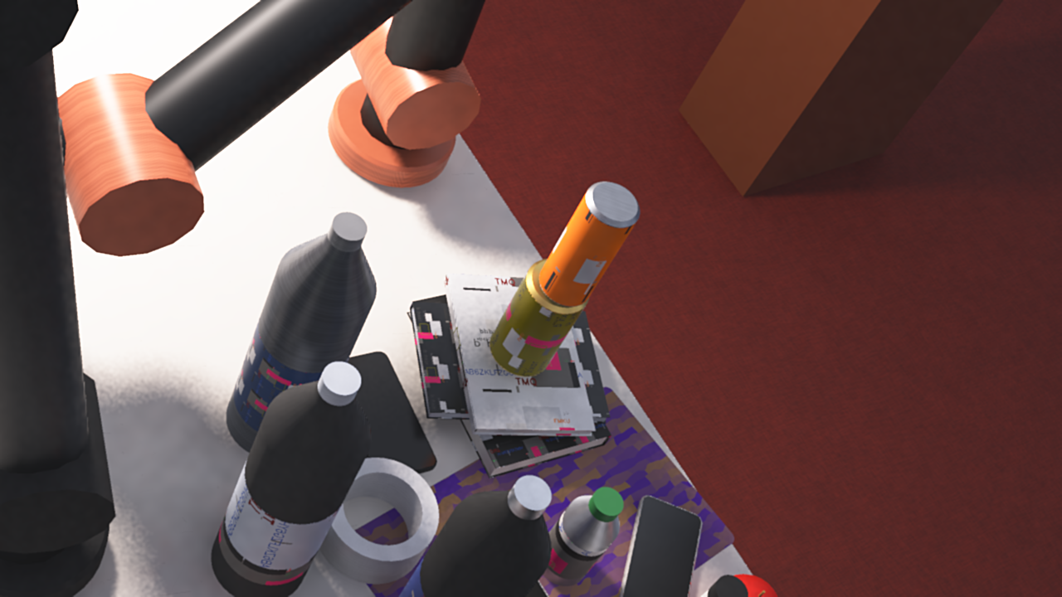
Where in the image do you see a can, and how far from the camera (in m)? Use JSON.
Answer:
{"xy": [531, 327], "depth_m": 1.509}

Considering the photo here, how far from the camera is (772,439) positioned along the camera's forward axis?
2675 mm

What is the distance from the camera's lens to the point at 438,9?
155.2cm

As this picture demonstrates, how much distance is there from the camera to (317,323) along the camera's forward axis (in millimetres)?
1298

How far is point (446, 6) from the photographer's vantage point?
5.073 ft

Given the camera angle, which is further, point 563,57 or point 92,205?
point 563,57

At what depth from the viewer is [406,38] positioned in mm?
1597

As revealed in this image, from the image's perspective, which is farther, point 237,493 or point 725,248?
point 725,248

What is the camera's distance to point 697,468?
2.583 metres

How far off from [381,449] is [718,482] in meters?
1.177

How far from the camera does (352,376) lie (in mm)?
1179

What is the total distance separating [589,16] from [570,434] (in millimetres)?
1765

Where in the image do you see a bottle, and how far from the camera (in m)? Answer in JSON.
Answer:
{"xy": [304, 321], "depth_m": 1.299}

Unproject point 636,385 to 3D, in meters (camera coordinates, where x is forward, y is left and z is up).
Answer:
(2.644, -0.182, -0.149)

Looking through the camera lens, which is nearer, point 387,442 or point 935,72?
point 387,442

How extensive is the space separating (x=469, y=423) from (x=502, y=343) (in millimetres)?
88

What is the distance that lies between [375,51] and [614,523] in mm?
574

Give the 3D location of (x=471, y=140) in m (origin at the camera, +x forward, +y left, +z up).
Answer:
(2.851, 0.110, 0.293)

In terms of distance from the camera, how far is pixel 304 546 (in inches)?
51.40
